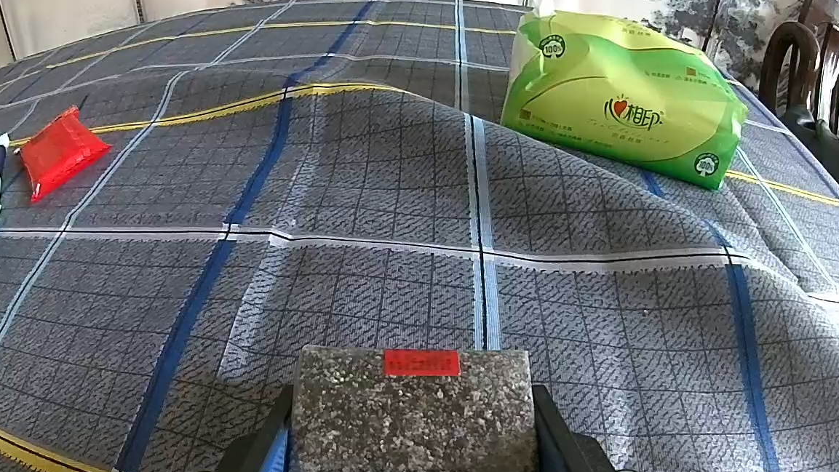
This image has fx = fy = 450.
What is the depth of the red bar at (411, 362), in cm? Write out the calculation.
Real size ≈ 1.9 cm
Edges: (383, 362), (459, 362)
Size in pixels = 459 - 383 = 76 px
Distance from the camera = focal length * real size / size in pixels = 450 * 1.9 / 76 = 11.2 cm
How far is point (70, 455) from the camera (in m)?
0.104
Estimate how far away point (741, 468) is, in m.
0.107
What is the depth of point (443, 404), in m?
0.102
